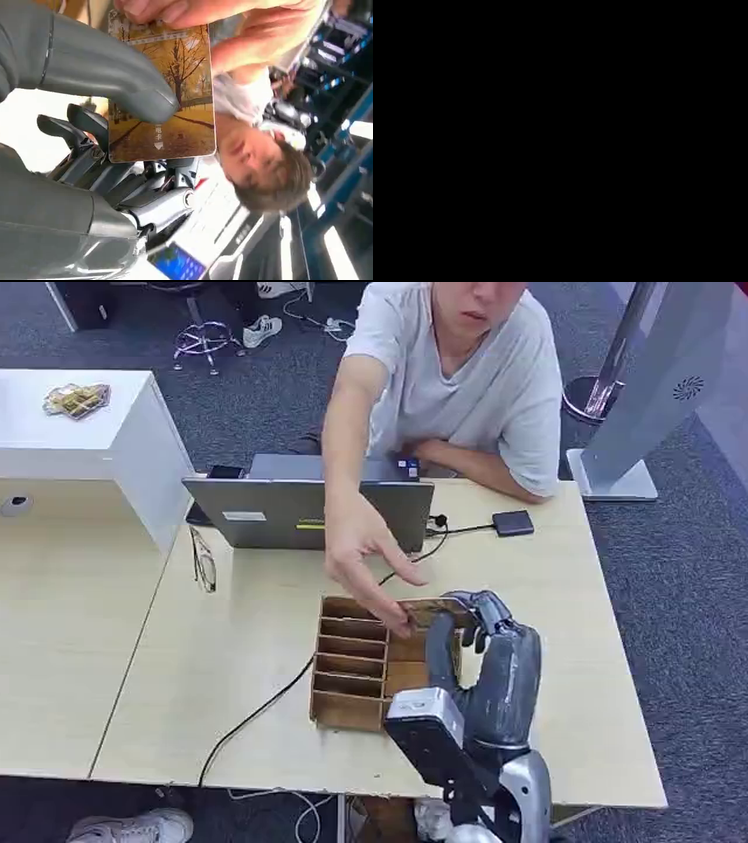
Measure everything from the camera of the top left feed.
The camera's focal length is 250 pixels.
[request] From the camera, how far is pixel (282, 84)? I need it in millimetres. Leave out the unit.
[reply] 2844
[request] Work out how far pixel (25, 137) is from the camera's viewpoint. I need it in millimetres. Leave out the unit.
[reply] 501
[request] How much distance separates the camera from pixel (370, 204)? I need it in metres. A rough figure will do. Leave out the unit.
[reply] 2.19
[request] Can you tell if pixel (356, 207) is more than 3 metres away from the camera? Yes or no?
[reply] No
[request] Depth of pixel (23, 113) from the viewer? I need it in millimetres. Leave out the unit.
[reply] 463
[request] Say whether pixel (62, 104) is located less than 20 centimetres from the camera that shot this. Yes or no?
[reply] No
